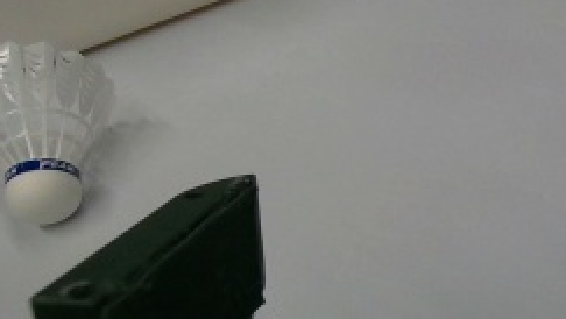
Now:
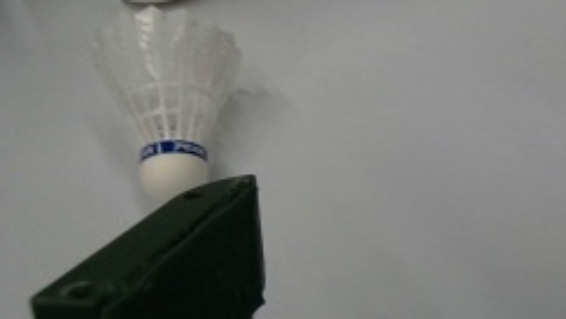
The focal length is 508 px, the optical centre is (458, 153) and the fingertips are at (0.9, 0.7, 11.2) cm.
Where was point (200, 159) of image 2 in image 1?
[71, 176]
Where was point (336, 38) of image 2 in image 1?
[218, 70]
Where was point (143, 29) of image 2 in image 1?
out of view
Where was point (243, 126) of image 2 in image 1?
[123, 152]
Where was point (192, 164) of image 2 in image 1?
[62, 180]
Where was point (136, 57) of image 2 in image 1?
out of view
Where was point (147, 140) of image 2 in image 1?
[11, 163]
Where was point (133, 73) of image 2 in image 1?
out of view
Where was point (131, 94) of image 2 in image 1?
out of view
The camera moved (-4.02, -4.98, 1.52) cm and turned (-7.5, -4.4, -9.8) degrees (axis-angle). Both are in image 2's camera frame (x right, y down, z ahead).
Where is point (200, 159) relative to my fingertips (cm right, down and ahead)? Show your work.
In image 1: (71, 176)
Lens distortion: small
Without the rotation = (71, 176) rotated by (7.5, 4.4, 9.8) degrees = (133, 50)
Shift in y = 50 - 159 = -109 px
Pixels from centre = 50 - 153 = -103 px
Depth = (focal length * move down - pixels from centre * move ahead) / shift = (508 * (-4.98) - (-103) * 1.52) / (-109) = (-2529.84 - (-156.56)) / (-109) = -2373.28 / (-109) = 21.8 cm
Right of the camera = (x - centre x) * depth / focal length = (200 - 458) * 21.8 / 508 = -11.1 cm
Down from the camera = (y - centre y) * depth / focal length = (159 - 153) * 21.8 / 508 = 0.3 cm
From the fingertips = (right, down, depth) - fingertips = (-11.1, 0.3, 21.8) - (0.9, 0.7, 11.2) = (-12.0, -0.4, 10.6) cm
Between the fingers? no
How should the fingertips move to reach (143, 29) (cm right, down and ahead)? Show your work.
In image 1: out of view, so can't triangulate
Estimated depth ~ 21.3 cm
Right of the camera = (x - centre x) * depth / focal length = (143 - 458) * 21.3 / 508 = -13.2 cm
Down from the camera = (y - centre y) * depth / focal length = (29 - 153) * 21.3 / 508 = -5.2 cm
From the fingertips = (right, down, depth) - fingertips = (-13.2, -5.2, 21.3) - (0.9, 0.7, 11.2) = (-14.1, -5.9, 10.1) cm
Between the fingers? no
